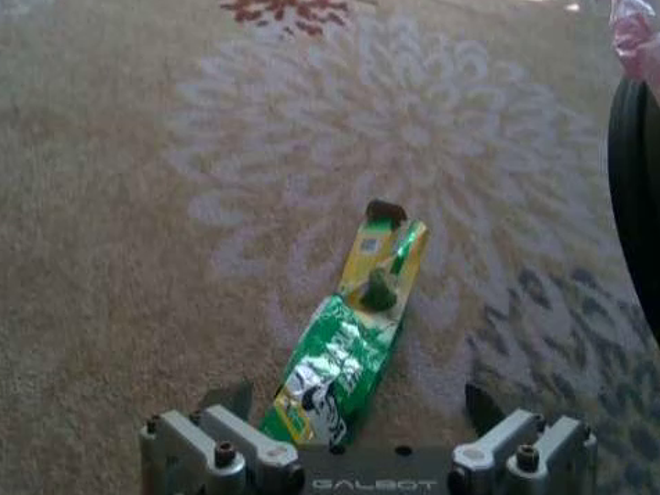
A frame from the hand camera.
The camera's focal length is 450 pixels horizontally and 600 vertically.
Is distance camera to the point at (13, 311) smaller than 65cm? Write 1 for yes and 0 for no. 1
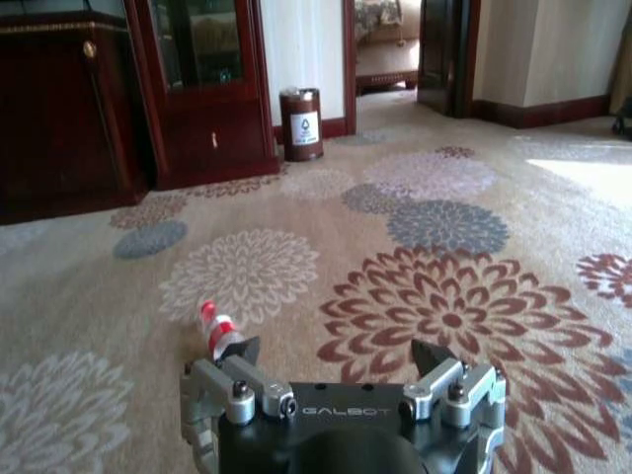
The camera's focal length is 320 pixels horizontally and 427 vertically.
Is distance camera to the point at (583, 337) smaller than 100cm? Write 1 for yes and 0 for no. 1
